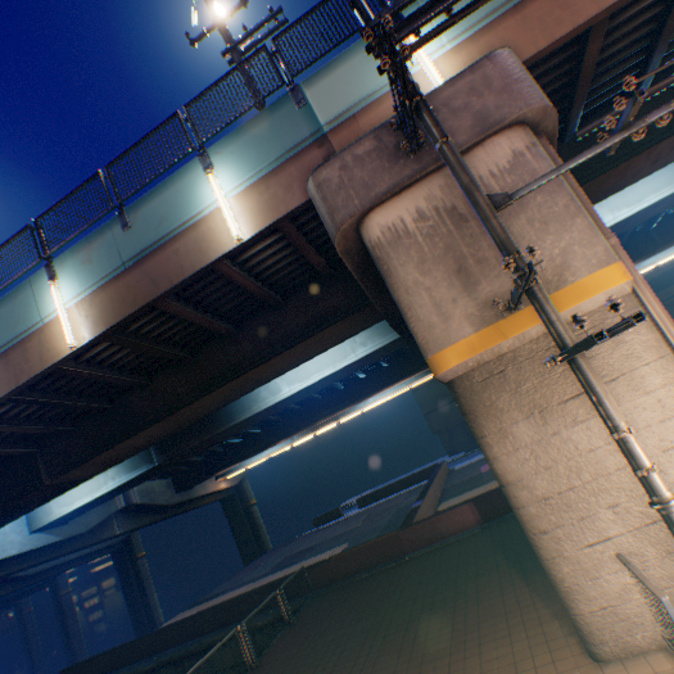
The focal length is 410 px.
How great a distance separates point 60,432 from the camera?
1384 cm

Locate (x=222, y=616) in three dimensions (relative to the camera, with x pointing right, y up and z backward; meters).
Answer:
(-4.83, -11.83, -16.66)

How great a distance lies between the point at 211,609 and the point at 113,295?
564 inches

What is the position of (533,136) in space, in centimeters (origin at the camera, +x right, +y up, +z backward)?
(327, 332, -705)

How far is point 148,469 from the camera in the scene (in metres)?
19.4

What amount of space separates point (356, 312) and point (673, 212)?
2386 centimetres

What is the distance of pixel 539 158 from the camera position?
6.86 m

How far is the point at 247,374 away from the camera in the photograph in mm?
12621

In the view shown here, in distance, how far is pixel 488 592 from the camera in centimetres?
902

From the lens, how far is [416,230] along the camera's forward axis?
721 cm

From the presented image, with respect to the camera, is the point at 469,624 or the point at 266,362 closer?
the point at 469,624

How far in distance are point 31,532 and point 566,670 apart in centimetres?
2520

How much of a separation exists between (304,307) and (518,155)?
696 centimetres

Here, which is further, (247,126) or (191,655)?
(191,655)

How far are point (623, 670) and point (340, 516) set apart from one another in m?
34.9

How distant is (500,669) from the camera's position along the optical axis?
622cm

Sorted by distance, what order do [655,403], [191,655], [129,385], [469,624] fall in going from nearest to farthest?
[655,403], [469,624], [129,385], [191,655]

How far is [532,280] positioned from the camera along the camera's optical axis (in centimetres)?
485

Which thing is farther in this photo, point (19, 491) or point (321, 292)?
point (19, 491)

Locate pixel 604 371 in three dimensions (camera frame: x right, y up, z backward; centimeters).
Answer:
(395, -52, -602)

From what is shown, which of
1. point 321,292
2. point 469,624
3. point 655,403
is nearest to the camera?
point 655,403

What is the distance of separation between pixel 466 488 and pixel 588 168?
17.8 metres

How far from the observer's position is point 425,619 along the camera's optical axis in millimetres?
9105
